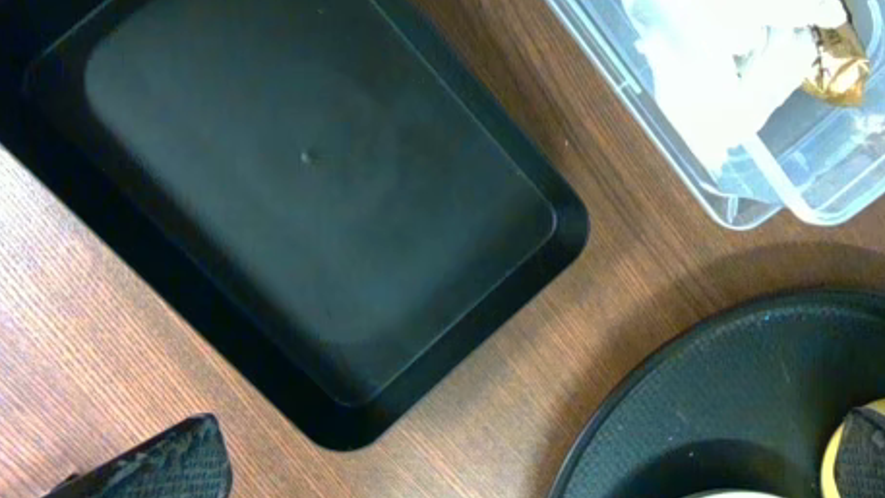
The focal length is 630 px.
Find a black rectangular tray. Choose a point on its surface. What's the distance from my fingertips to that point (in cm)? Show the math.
Where the fingertips would meet: pixel (532, 447), depth ~ 9.5 cm
Black rectangular tray: pixel (208, 70), depth ~ 33.3 cm
Ahead = object depth - fingertip depth = 33.3 - 9.5 = 23.8 cm
Right of the fingertips ~ -17.5 cm
Down from the fingertips ~ -11.6 cm
Total distance = sqrt(ahead**2 + right**2 + down**2) = sqrt(23.8**2 + (-17.5)**2 + (-11.6)**2) = 31.7 cm
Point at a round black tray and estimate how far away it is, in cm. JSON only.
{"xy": [719, 419], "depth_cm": 39.8}
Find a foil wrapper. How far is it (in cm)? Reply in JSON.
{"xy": [835, 84], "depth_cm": 36.7}
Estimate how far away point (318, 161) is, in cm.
34.7
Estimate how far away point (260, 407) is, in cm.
35.3
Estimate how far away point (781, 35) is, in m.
0.35
